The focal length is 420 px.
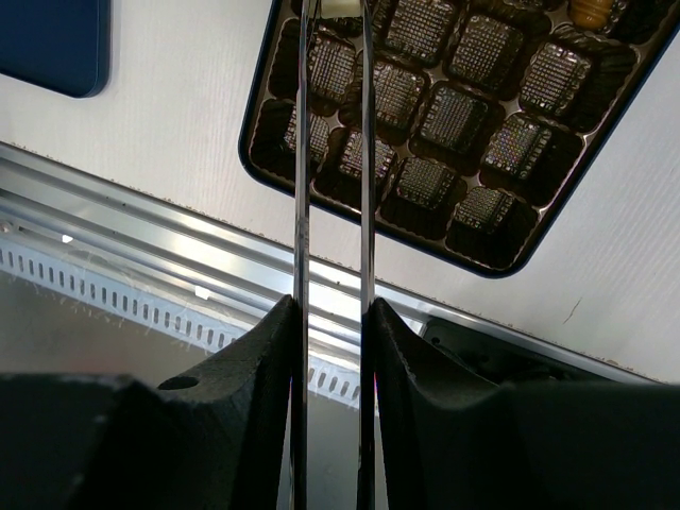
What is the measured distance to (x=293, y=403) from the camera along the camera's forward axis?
0.121 metres

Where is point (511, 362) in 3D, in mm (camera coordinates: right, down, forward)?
(132, 84, 320)

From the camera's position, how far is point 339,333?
1.152 ft

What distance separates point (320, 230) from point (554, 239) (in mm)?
166

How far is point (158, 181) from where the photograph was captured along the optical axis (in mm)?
331

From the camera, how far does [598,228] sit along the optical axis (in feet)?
0.902

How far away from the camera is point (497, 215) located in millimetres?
280

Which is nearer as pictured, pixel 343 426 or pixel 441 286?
pixel 441 286

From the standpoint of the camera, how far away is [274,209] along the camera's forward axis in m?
0.319

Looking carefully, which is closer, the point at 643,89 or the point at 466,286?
the point at 643,89

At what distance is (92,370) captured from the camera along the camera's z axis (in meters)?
0.433

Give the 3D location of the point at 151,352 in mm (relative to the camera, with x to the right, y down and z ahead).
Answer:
(-186, 96, 406)

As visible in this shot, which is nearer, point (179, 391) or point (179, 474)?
point (179, 474)

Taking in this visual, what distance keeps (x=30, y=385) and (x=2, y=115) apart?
41.0cm

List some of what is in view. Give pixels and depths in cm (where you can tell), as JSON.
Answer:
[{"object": "cream-white chocolate", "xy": [340, 7]}, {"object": "aluminium rail", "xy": [160, 227], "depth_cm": 34.7}, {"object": "brown gridded tray", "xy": [457, 118], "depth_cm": 26.2}]

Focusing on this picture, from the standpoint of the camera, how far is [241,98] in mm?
289

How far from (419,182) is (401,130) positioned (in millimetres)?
37

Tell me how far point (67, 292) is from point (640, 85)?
46.7cm
